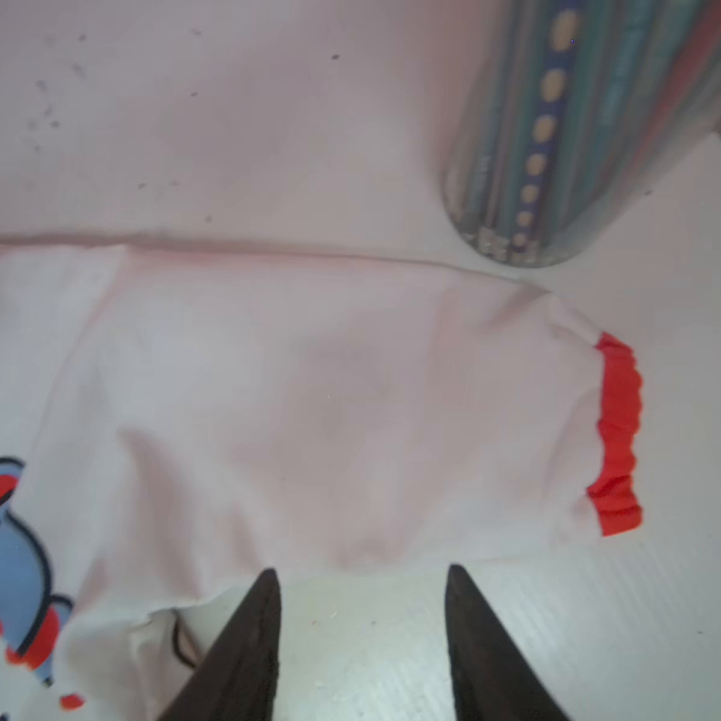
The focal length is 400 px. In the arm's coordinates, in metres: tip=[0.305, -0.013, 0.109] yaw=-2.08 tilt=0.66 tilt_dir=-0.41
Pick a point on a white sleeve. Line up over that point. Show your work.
White sleeve: pixel (307, 400)
Where the gripper would land: (384, 522)
Gap right in the picture ≈ -0.038 m
Gap up in the picture ≈ 0.052 m
Picture right, in the arm's axes = (cos(yaw), sin(yaw)) = (cos(-2.08), sin(-2.08)) = (-0.487, -0.873)
Picture up, in the arm's axes = (-sin(yaw), cos(yaw)) = (0.873, -0.487)
Move = gap right * picture right + gap up * picture up = -0.038 * (-0.487, -0.873) + 0.052 * (0.873, -0.487) = (0.064, 0.008) m
Goal = tip + move = (0.305, -0.013) + (0.064, 0.008) = (0.369, -0.005) m
Distance to move = sqrt(0.064^2 + 0.008^2) = 0.064 m
Lined up to begin with (within 0.02 m)? 0.064 >= 0.02, so no
